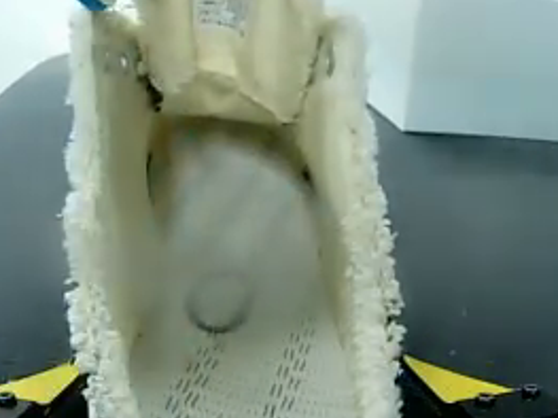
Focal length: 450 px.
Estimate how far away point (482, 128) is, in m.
0.361
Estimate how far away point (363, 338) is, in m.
0.086
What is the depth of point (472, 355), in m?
0.142
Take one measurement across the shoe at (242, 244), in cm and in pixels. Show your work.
Real span ≈ 7.2 cm
Opposite edges: (68, 253), (392, 237)
Apparent span = sqrt((392 - 68)^2 + (253 - 237)^2) = 324 px
